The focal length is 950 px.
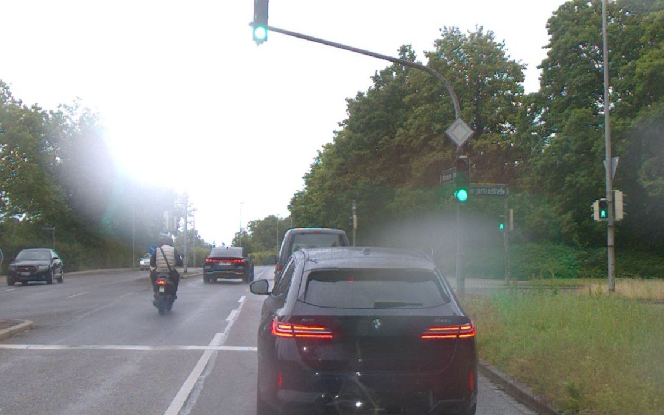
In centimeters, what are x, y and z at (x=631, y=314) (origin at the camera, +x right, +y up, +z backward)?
(445, -152, -1412)

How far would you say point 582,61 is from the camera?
48.3 m

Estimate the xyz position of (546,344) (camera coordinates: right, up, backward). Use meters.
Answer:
(2.43, -1.48, -10.75)

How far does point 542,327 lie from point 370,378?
6352 mm

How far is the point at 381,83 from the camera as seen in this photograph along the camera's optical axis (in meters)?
67.5

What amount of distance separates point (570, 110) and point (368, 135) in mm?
18913

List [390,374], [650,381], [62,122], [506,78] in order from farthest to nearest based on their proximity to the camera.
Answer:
1. [62,122]
2. [506,78]
3. [650,381]
4. [390,374]

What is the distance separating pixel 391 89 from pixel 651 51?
2304 centimetres

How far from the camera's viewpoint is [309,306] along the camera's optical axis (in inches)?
283

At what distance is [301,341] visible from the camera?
7.20 metres

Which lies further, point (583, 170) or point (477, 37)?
point (477, 37)

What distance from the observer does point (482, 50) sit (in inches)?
2295

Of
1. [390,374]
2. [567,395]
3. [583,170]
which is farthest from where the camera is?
[583,170]

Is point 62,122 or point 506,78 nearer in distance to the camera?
point 506,78

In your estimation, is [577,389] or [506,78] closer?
[577,389]

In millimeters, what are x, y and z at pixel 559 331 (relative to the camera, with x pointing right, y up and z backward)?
(2779, -1442, -11597)

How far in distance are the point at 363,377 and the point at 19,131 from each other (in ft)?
215

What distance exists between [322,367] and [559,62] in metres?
44.6

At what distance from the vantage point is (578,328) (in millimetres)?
11956

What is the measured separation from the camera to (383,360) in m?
7.17

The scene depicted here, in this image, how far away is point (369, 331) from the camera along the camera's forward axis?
7200 millimetres

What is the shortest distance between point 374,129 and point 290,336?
193 feet

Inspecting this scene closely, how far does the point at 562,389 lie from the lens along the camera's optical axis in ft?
29.6
